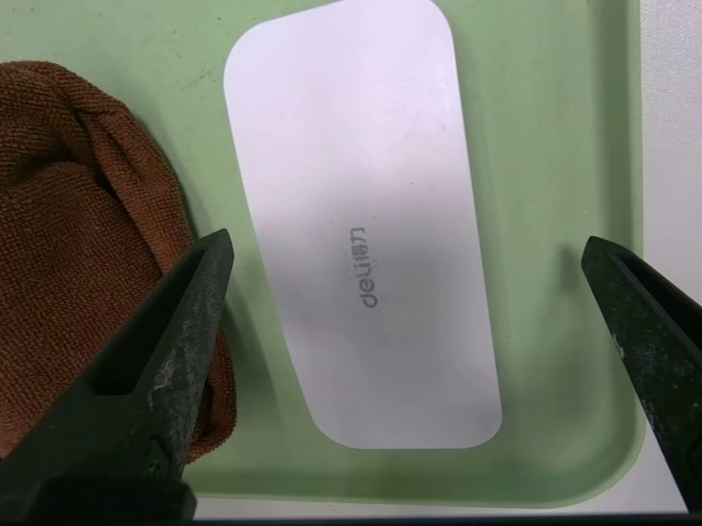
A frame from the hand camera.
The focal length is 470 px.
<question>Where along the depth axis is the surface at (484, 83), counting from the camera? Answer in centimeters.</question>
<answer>Roughly 13.0 centimeters from the viewpoint.</answer>
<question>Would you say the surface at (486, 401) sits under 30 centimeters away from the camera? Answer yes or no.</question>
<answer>yes</answer>
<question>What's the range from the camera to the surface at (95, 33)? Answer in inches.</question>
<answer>It's about 6.2 inches away.</answer>
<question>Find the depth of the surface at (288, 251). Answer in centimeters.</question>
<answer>It's 12.8 centimeters away.</answer>
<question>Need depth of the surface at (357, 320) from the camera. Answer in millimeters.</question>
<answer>I'd say 128 millimeters.</answer>
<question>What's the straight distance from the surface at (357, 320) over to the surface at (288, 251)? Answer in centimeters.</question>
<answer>I'd say 2.6 centimeters.</answer>
